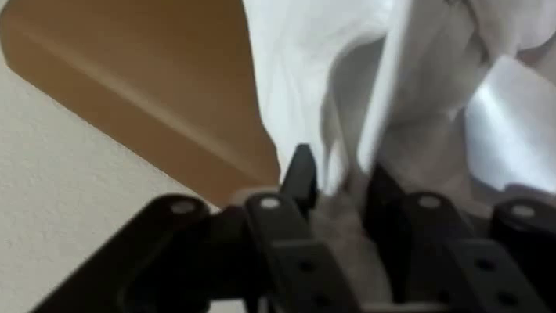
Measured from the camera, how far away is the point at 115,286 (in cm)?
9.9

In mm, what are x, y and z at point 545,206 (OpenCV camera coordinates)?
(58, 11, 132)

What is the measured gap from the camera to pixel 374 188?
151mm

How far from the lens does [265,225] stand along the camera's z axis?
121 millimetres

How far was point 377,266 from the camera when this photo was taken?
14.2cm

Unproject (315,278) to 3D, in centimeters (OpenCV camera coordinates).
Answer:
(0.6, 2.0, 9.7)

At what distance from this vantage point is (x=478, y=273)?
10.2 centimetres

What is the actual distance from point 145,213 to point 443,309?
6.1 centimetres

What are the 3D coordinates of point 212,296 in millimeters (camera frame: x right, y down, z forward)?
(-14, 29, 121)

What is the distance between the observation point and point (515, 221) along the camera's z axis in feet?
0.419

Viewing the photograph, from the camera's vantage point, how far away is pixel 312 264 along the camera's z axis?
10.1 centimetres

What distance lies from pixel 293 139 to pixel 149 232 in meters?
0.063

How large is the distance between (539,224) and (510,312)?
0.128 feet

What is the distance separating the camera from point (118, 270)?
4.07 inches

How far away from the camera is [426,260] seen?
12.0 cm

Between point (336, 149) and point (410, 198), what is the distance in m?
0.023
